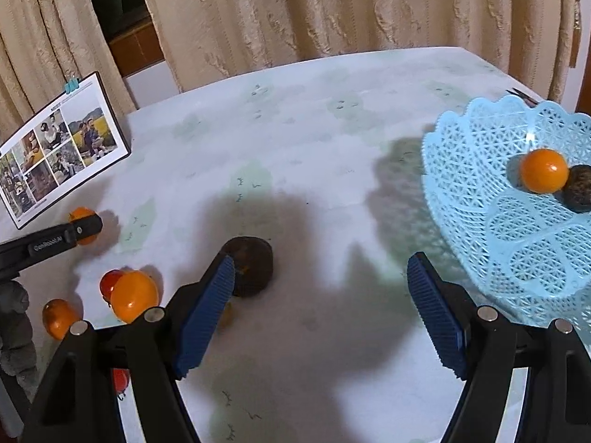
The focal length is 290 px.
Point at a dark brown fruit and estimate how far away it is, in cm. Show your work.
Pixel: (250, 253)
Endpoints: (243, 236), (258, 293)
Size in pixels = √((258 - 243)² + (293 - 236)²) = 59 px
True size ≈ 3.8 cm
Distance from the camera = focal length · true size / size in pixels = 290 · 3.8 / 59 = 18.7 cm
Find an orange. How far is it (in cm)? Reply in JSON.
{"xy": [544, 171], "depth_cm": 16.7}
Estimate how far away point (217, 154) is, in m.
0.309
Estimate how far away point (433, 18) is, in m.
0.632
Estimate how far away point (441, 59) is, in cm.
40.9
